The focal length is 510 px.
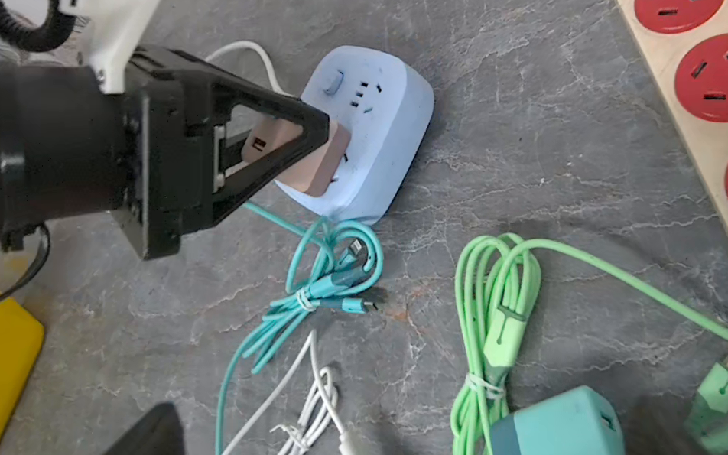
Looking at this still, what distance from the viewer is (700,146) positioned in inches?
7.63

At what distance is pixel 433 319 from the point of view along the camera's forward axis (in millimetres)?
283

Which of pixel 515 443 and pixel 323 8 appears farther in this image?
pixel 323 8

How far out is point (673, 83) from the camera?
20.5 cm

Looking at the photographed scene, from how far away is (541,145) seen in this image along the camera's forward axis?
26.8 cm

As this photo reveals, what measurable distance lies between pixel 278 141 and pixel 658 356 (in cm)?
18.9

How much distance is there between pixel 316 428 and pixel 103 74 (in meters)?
0.205

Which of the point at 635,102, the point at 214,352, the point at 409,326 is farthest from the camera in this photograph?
the point at 214,352

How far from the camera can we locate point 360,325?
0.312 meters

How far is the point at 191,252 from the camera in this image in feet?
1.443

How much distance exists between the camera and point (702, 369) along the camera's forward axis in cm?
20.3

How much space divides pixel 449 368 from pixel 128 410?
28.0cm

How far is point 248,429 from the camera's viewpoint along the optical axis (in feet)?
1.136

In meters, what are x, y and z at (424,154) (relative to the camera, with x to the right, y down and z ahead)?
(0.038, -0.044, 0.316)

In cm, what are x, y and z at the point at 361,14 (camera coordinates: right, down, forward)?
(-0.1, -16.0, 39.4)

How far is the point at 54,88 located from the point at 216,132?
58mm

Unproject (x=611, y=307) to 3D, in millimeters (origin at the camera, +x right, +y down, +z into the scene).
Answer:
(109, 31, 228)

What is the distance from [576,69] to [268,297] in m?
0.239

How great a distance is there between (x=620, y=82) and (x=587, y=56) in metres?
0.025

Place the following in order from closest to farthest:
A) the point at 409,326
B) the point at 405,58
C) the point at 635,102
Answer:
the point at 635,102 → the point at 409,326 → the point at 405,58

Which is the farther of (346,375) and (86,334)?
(86,334)

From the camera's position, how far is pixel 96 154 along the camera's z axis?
19.5cm
